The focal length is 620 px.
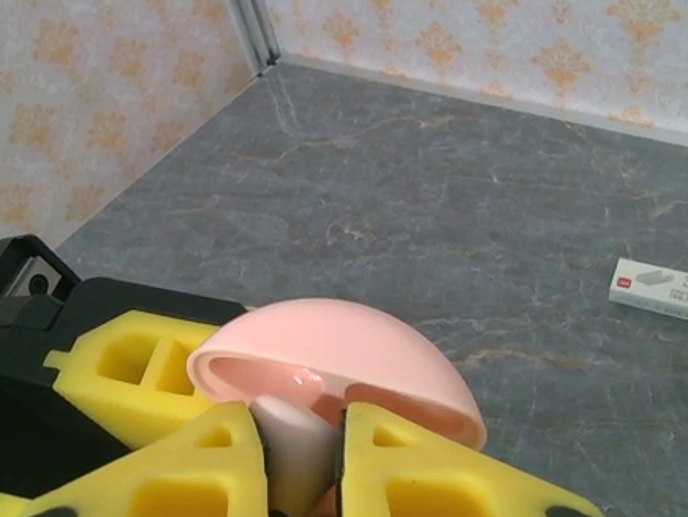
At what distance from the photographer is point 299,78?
0.78 m

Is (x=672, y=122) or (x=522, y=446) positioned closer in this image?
(x=522, y=446)

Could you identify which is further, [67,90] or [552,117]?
[67,90]

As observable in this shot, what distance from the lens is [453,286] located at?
1.649ft

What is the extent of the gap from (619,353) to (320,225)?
274 millimetres

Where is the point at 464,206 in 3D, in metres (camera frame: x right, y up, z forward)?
(0.107, 0.048, 0.560)

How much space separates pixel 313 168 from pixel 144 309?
1.747ft

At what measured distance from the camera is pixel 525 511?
0.216ft

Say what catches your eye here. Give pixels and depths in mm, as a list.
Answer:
- pale pink earbud (291, 441): 88 mm

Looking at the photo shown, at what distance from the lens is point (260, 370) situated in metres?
0.10

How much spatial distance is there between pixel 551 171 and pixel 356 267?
7.83 inches

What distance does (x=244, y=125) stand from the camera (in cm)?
73.1

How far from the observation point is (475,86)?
0.70 meters

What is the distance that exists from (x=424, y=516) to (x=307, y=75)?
2.483 feet

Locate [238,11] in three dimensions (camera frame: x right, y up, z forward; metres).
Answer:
(-0.146, 0.340, 0.820)

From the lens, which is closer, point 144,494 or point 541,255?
point 144,494

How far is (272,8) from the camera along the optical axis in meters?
0.82

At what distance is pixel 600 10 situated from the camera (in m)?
0.55
